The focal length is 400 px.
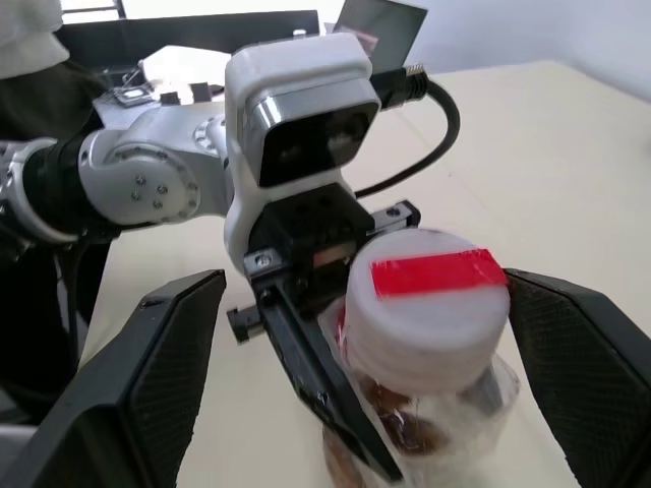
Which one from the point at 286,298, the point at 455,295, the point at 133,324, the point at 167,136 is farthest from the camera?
the point at 167,136

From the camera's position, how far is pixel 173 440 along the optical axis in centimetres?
6.8

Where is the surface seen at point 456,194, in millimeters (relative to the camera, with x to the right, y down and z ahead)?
(147, -53, 439)

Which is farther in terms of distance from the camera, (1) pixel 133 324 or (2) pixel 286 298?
(2) pixel 286 298

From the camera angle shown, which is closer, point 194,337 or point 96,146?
point 194,337

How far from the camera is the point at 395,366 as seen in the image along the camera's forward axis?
0.092m

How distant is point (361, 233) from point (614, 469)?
0.327 ft

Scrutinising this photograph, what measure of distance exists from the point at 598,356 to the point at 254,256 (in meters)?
0.110

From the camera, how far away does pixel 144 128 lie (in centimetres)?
21.5

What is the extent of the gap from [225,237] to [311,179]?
0.045m

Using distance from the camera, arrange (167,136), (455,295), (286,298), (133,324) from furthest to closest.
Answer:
(167,136) > (286,298) > (455,295) > (133,324)

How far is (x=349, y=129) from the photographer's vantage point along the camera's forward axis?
137 mm

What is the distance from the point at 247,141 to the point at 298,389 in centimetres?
7.8

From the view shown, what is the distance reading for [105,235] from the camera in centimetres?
26.1

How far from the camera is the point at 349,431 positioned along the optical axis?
4.27 inches

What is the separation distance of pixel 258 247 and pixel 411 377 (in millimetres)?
84

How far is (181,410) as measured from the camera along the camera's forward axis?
0.072 meters

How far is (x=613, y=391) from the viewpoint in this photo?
0.063 metres

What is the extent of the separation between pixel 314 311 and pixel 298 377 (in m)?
0.028

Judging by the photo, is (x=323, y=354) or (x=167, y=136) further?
(x=167, y=136)

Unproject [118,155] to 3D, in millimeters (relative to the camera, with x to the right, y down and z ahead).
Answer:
(-106, -46, 210)

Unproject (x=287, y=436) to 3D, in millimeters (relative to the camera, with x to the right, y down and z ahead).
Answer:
(-20, 118, 244)

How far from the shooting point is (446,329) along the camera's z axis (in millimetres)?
88
